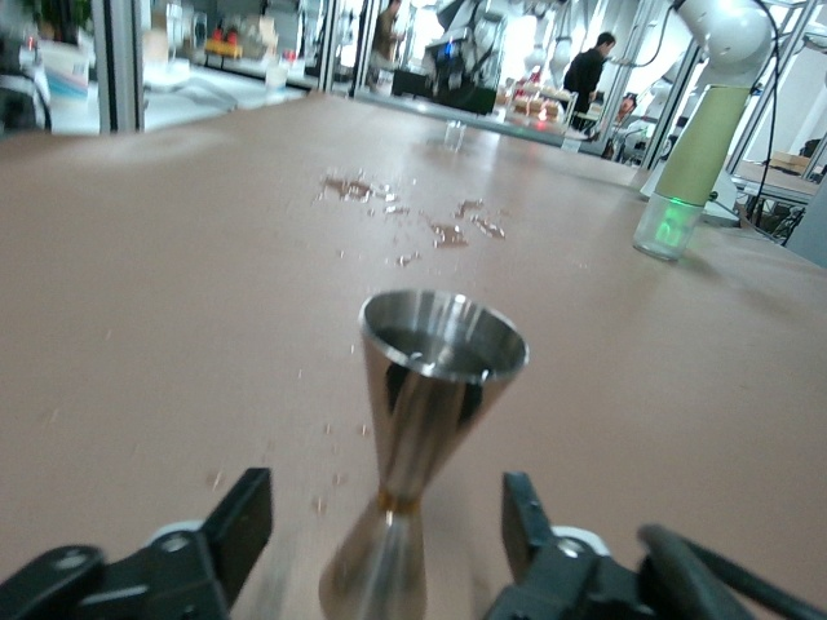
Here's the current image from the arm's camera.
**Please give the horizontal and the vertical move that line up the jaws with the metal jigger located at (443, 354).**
Right 0.018 metres, up 0.053 metres.

